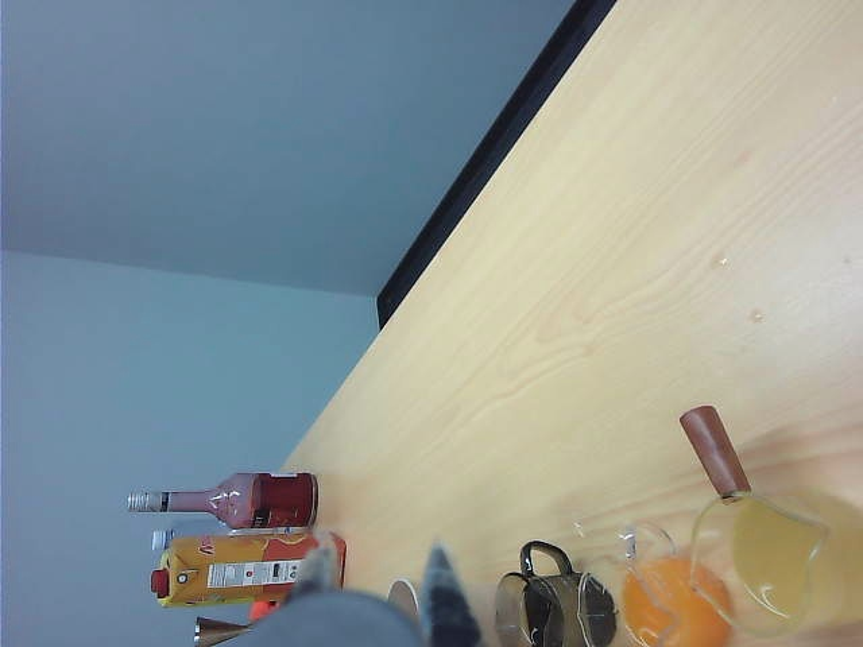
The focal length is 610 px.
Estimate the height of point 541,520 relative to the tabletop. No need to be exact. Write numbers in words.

Zero inches

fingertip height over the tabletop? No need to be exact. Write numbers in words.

Ten inches

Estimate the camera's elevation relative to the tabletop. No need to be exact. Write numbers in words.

Twelve inches

